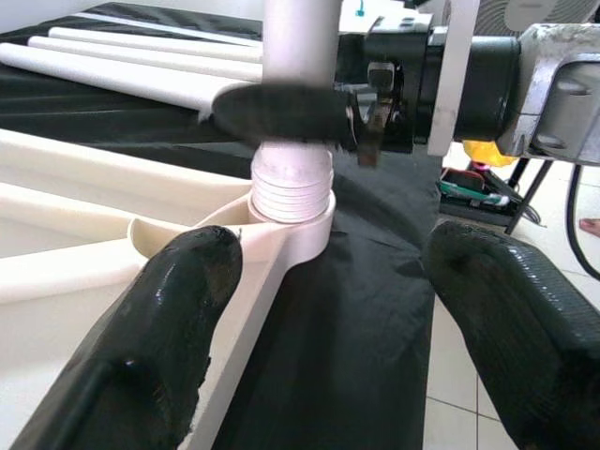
i need the depth for the spot at (459, 80)
I need it in cm.

In this image, the depth of the spot at (459, 80) is roughly 14.9 centimeters.

What's the front-to-back distance from the spot at (271, 387) to the corner socket @ (298, 235), relative to the camera? I need it in cm.

The corner socket @ (298, 235) is more remote from the camera than the spot at (271, 387) by 4.3 centimeters.

What is the depth value of the spot at (55, 316)? I need it in cm.

Measured from the camera, the spot at (55, 316) is 20.8 centimeters away.

how far away is the corner socket @ (298, 235) from the spot at (271, 387)
I need it in cm.

As the crow flies, the spot at (271, 387) to the corner socket @ (298, 235) is 9.6 centimeters.

From the camera, how far is the spot at (156, 174)? I need it in cm.

The camera sees the spot at (156, 174) at a depth of 30.8 centimeters.

Between the spot at (9, 262) and the spot at (201, 337), which is at greater depth?

Of the two, the spot at (9, 262) and the spot at (201, 337), the farther is the spot at (9, 262).

How far is the spot at (156, 174) to the spot at (55, 316)? I need it in cm.

distance from the spot at (156, 174) to the spot at (55, 316) is roughly 13.6 centimeters

Is the separation between the spot at (97, 127) and the camera under 75 centimeters? Return a boolean.

True

